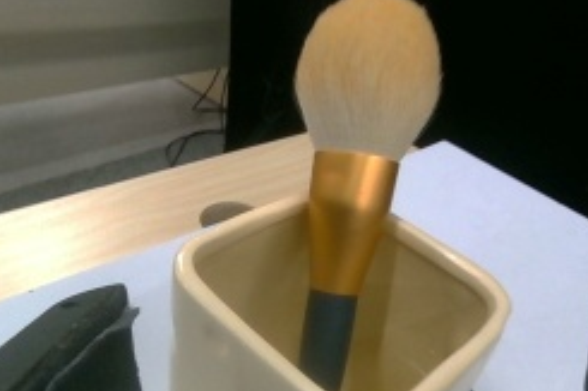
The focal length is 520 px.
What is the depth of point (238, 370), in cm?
13.0
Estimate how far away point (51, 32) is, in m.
1.265
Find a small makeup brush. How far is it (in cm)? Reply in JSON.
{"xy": [368, 65], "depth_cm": 15.2}
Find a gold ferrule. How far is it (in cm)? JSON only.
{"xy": [351, 173], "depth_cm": 15.9}
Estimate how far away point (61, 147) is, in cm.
159.2
